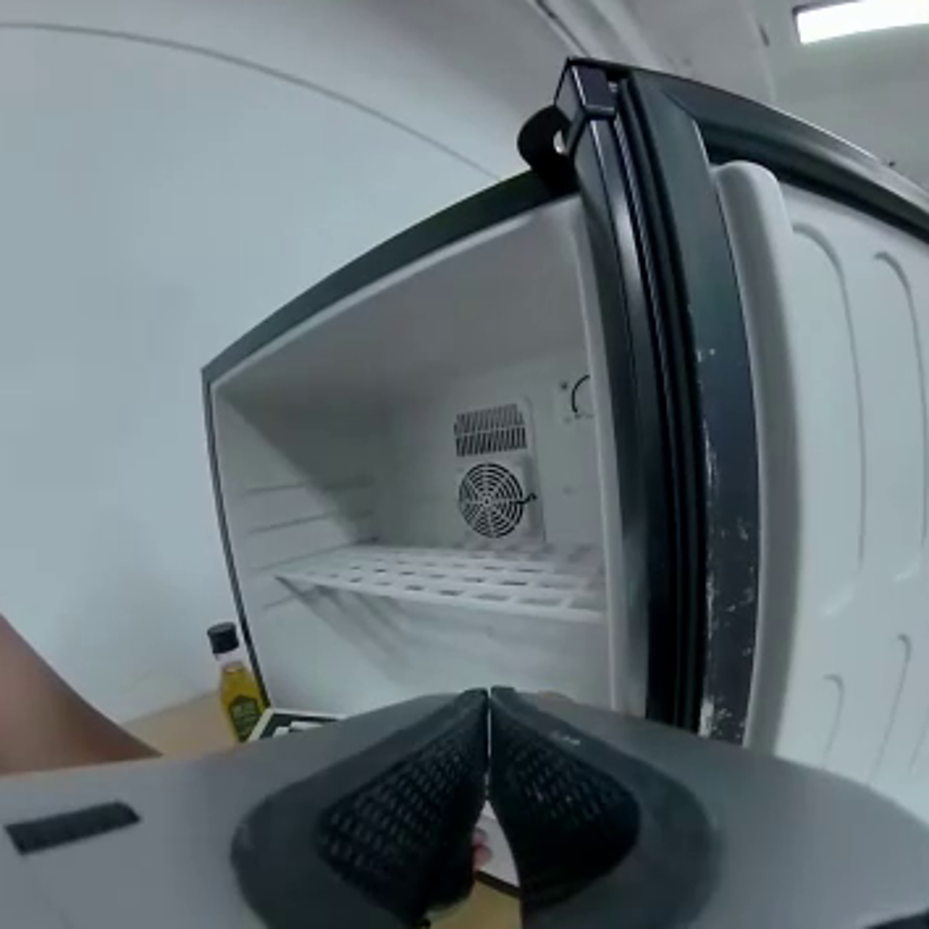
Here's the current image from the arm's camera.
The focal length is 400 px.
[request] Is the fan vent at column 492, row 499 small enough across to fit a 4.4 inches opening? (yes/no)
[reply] Yes
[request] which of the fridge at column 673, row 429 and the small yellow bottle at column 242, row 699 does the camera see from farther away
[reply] The small yellow bottle
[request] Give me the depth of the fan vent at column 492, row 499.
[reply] 41.1 centimeters
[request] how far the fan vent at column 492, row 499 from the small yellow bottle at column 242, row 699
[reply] 36.1 centimeters
